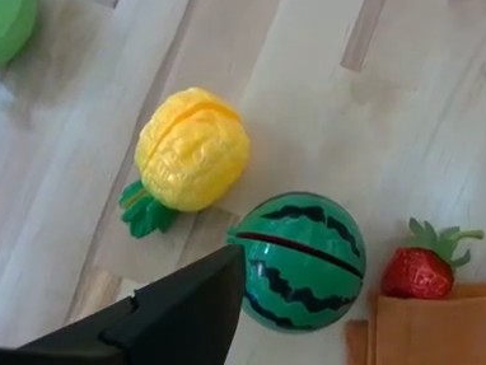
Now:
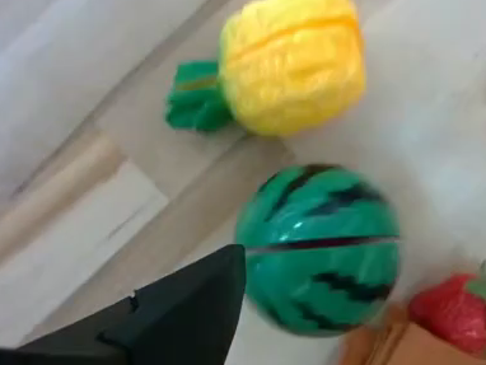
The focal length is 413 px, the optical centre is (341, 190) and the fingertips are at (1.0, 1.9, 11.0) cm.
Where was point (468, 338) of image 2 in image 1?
[426, 285]
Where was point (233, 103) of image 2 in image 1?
[160, 198]
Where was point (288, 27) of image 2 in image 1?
[165, 130]
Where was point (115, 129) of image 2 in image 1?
[106, 261]
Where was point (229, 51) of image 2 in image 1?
[141, 165]
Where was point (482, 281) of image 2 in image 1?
[426, 236]
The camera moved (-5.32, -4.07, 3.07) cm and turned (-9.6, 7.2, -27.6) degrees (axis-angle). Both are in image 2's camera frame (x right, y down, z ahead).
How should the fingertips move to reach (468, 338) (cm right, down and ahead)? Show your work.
In image 1: (426, 285)
Lens distortion: small
Without the rotation = (426, 285) rotated by (9.6, -7.2, 27.6) degrees = (338, 231)
Shift in x = 338 − 468 = -130 px
Pixels from centre = 338 − 341 = -3 px
Depth = (focal length × move right − pixels from centre × move ahead) / shift = (413 × (-5.32) − (-3) × 3.07) / (-130) = (-2197.16 − (-9.21)) / (-130) = -2187.95 / (-130) = 16.8 cm
Right of the camera = (x − centre x) × depth / focal length = (468 − 341) × 16.8 / 413 = 5.2 cm
Down from the camera = (y − centre y) × depth / focal length = (338 − 190) × 16.8 / 413 = 6.0 cm
From the fingertips = (right, down, depth) − fingertips = (5.2, 6.0, 16.8) − (1.0, 1.9, 11.0) = (4.2, 4.1, 5.8) cm
Between the fingers? no
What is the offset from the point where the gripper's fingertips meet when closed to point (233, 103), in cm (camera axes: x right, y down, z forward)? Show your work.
In image 1: (160, 198)
Lens distortion: small
Without the rotation = (160, 198) rotated by (9.6, -7.2, 27.6) degrees = (126, 22)
Shift in x = 126 − 233 = -107 px
Pixels from centre = 126 − 341 = -215 px
Depth = (focal length × move right − pixels from centre × move ahead) / shift = (413 × (-5.32) − (-215) × 3.07) / (-107) = (-2197.16 − (-660.05)) / (-107) = -1537.11 / (-107) = 14.4 cm
Right of the camera = (x − centre x) × depth / focal length = (233 − 341) × 14.4 / 413 = -3.8 cm
Down from the camera = (y − centre y) × depth / focal length = (103 − 190) × 14.4 / 413 = -3.0 cm
From the fingertips = (right, down, depth) − fingertips = (-3.8, -3.0, 14.4) − (1.0, 1.9, 11.0) = (-4.8, -4.9, 3.4) cm
Between the fingers? no
